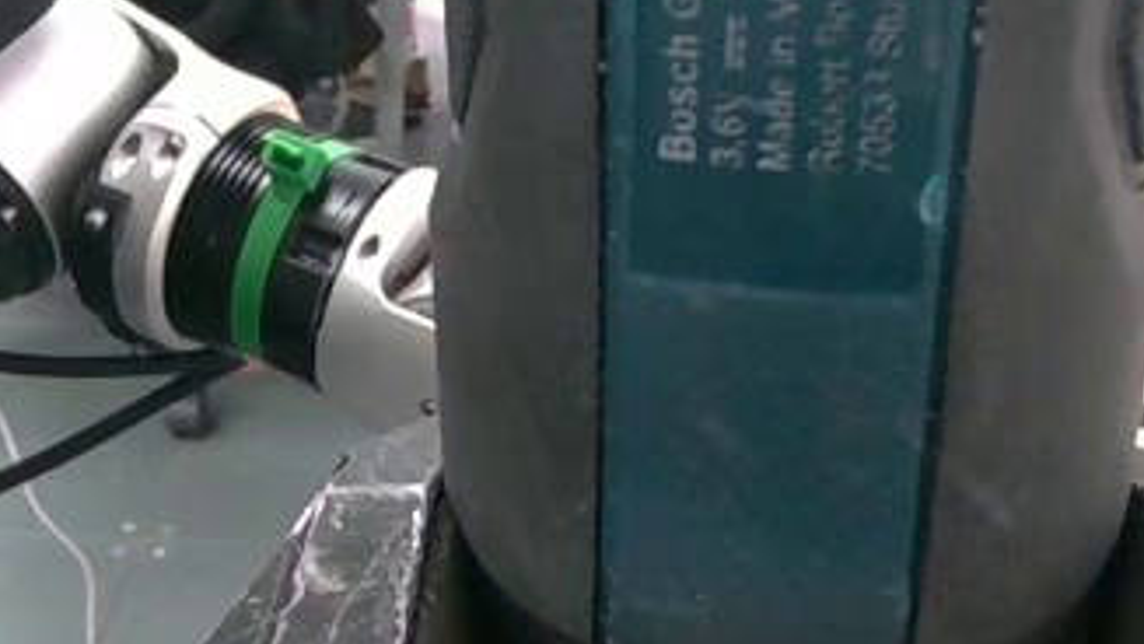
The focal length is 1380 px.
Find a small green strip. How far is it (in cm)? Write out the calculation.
Location: (299, 159)
Opposite edges: (231, 323), (311, 141)
Size in the image = √((311 − 231)² + (323 − 141)²) = 199 px
Real size ≈ 4.2 cm
Depth = focal length × real size ÷ size in the image = 1380 × 4.2 ÷ 199 = 29.1 cm
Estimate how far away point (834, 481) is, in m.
0.064
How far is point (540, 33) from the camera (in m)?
0.061
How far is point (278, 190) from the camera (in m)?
0.288
